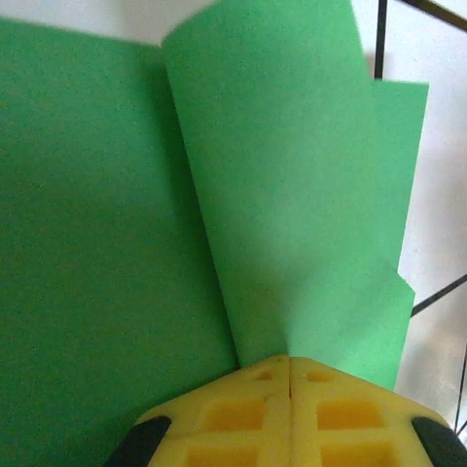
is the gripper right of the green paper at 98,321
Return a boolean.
True
